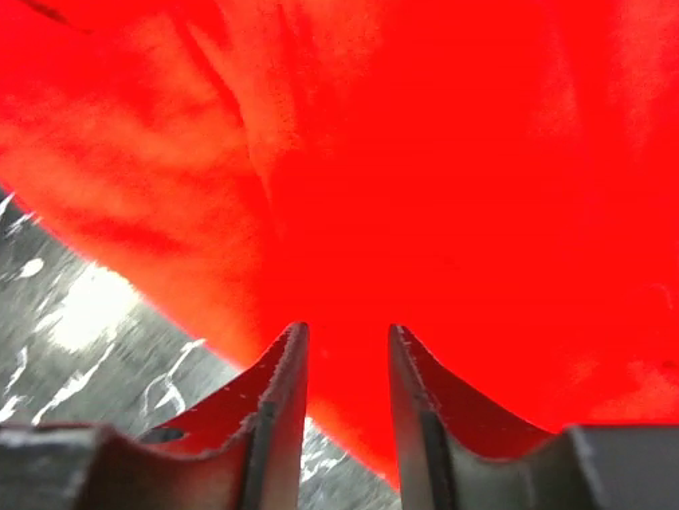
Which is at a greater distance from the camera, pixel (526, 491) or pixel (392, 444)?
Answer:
pixel (392, 444)
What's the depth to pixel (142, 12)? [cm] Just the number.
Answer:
18.0
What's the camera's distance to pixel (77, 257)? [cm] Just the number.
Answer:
19.9
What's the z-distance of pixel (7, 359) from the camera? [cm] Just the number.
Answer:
20.5
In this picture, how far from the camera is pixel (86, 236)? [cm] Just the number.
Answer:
18.1
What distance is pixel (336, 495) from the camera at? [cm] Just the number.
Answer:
20.1
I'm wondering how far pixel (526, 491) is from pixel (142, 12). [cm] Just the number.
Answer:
19.0
